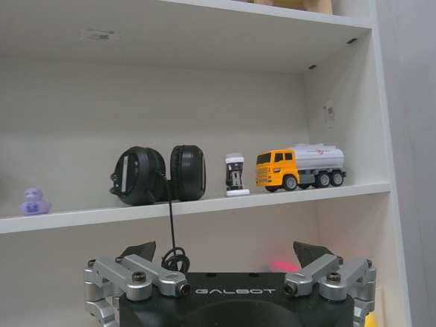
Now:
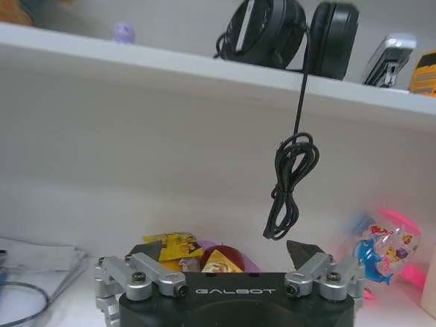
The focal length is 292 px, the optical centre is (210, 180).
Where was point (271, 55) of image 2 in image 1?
[146, 193]
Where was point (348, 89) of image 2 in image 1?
[205, 204]
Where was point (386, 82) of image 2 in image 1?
[234, 184]
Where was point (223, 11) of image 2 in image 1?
[112, 146]
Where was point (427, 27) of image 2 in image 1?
[262, 127]
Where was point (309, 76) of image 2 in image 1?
[174, 203]
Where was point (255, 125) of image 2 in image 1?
[158, 225]
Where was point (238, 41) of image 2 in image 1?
[122, 185]
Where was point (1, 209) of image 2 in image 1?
out of view
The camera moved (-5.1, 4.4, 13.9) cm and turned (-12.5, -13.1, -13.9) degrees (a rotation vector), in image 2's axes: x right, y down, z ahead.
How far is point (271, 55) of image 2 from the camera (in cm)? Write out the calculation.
In image 1: (146, 193)
Lens distortion: small
Corrected for the turn = (146, 193) rotated by (12.5, 13.1, 13.9) degrees = (219, 122)
Parallax in y = 122 - 55 = 67 px
Pixels from centre = 122 - 180 = -58 px
Depth = (focal length * move down - pixels from centre * move ahead) / parallax = (292 * 4.4 - (-58) * 13.9) / 67 = (1284.8 - (-806.2)) / 67 = 2091 / 67 = 31.2 cm
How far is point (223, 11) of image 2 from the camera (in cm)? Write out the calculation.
In image 1: (112, 146)
Lens distortion: small
Corrected for the turn = (112, 146) rotated by (12.5, 13.1, 13.9) degrees = (197, 67)
Parallax in y = 67 - 11 = 56 px
Pixels from centre = 67 - 180 = -113 px
Depth = (focal length * move down - pixels from centre * move ahead) / parallax = (292 * 4.4 - (-113) * 13.9) / 56 = (1284.8 - (-1570.7)) / 56 = 2855.5 / 56 = 51.0 cm
